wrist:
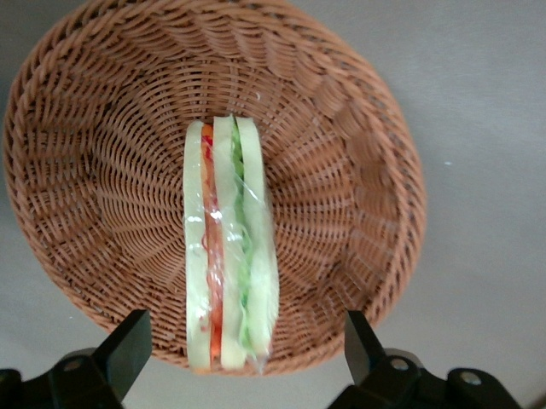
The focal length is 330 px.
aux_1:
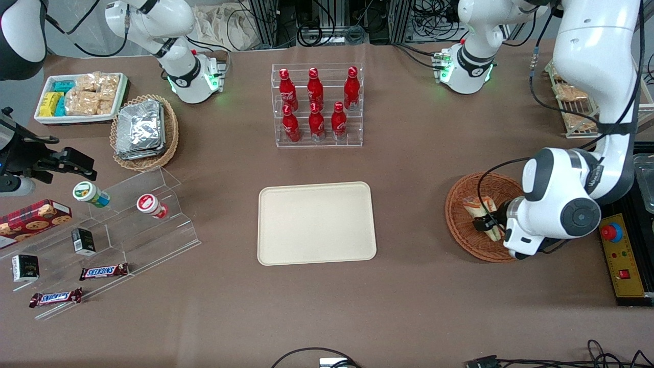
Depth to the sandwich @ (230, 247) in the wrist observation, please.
192 mm.

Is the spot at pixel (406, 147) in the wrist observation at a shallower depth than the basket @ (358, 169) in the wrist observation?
Yes.

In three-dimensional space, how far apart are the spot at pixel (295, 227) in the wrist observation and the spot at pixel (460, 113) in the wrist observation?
141 mm.

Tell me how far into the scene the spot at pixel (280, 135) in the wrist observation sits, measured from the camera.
235 mm.

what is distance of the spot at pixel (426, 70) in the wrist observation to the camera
216 mm.

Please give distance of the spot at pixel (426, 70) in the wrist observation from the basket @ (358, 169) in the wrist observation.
78 mm.

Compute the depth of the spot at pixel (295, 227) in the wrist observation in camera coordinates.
262 mm.

